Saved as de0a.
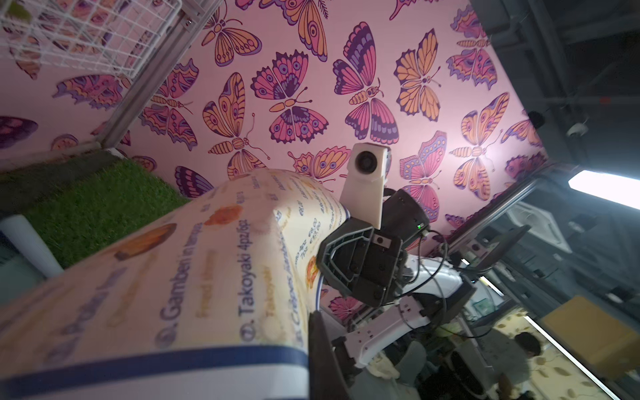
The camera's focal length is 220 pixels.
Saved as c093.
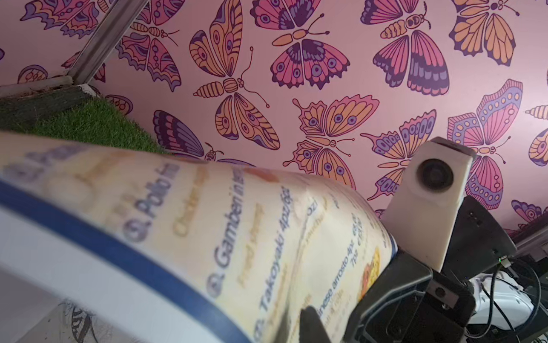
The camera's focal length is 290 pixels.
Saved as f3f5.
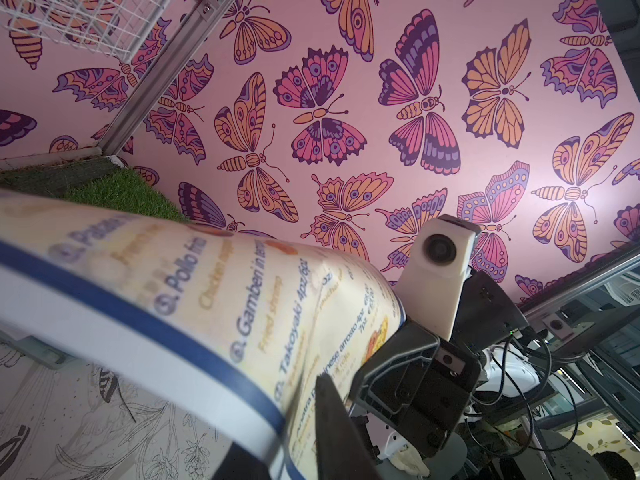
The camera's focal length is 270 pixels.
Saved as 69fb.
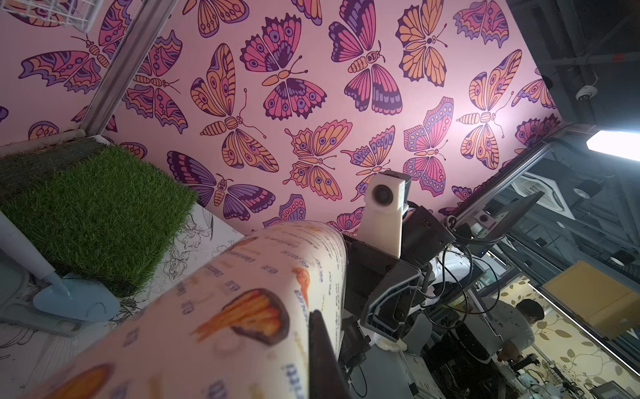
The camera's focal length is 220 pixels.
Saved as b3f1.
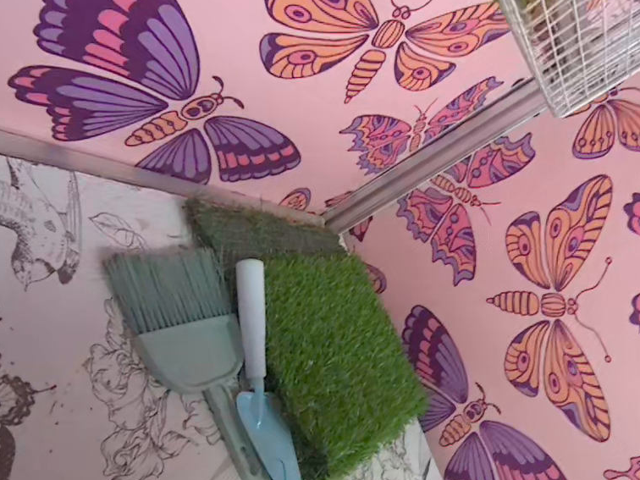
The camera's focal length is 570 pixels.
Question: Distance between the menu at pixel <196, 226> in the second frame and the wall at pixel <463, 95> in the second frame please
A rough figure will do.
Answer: 29 inches

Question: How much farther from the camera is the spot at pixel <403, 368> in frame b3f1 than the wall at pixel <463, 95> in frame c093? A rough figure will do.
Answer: 5 inches

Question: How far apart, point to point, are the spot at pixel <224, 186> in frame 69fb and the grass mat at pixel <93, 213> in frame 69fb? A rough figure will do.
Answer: 13 inches

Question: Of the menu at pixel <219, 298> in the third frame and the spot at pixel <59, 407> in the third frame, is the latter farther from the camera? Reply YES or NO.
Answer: YES

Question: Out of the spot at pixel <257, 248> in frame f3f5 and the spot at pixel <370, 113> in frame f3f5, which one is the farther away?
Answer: the spot at pixel <370, 113> in frame f3f5

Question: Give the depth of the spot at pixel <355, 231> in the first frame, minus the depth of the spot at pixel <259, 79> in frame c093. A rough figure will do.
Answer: -18 inches

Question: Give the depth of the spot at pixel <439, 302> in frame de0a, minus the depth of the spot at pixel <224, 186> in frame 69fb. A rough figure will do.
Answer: -9 inches

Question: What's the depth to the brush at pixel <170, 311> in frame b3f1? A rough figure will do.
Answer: 18 inches

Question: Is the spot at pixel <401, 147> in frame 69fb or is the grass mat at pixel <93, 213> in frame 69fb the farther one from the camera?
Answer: the spot at pixel <401, 147> in frame 69fb

